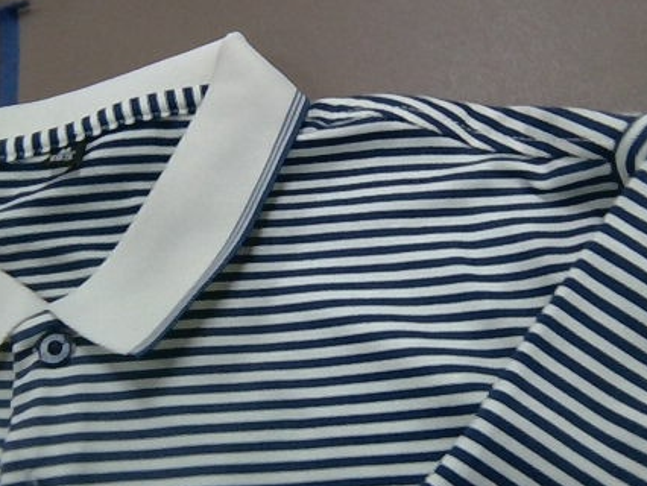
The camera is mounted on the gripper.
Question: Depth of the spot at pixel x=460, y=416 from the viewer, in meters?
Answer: roughly 0.205 m

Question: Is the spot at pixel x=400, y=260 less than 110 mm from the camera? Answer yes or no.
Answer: no

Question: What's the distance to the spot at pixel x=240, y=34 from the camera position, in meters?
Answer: roughly 0.283 m

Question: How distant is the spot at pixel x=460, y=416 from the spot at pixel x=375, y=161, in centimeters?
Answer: roughly 9.2 cm

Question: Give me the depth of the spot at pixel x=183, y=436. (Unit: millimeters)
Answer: roughly 216 mm

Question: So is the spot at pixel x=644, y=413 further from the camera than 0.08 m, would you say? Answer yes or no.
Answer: yes

